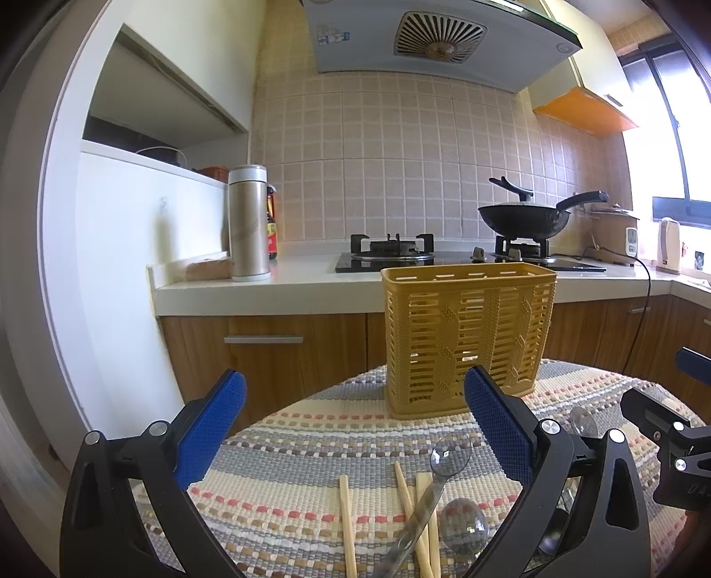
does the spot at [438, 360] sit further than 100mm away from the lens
Yes
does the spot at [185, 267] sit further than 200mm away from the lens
Yes
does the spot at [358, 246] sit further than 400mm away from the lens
Yes
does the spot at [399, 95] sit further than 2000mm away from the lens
No
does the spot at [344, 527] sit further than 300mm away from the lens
No
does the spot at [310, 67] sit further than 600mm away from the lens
Yes
